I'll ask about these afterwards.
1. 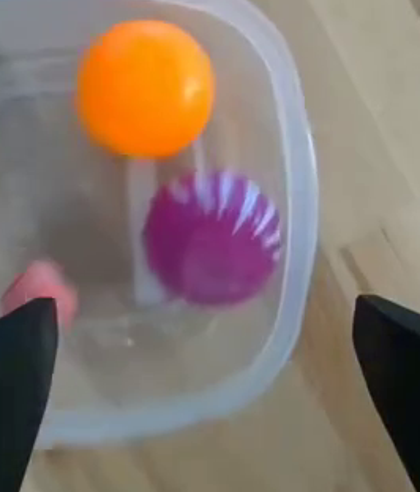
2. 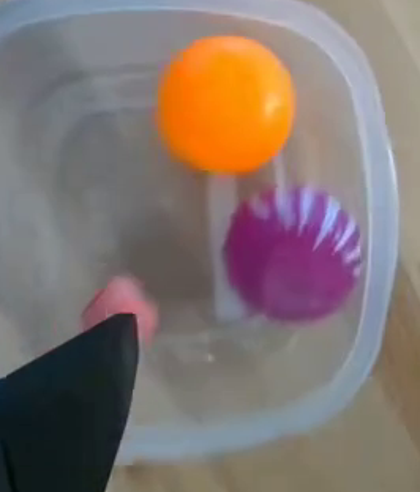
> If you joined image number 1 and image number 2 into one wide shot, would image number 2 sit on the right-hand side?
No.
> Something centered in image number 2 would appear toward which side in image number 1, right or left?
Left.
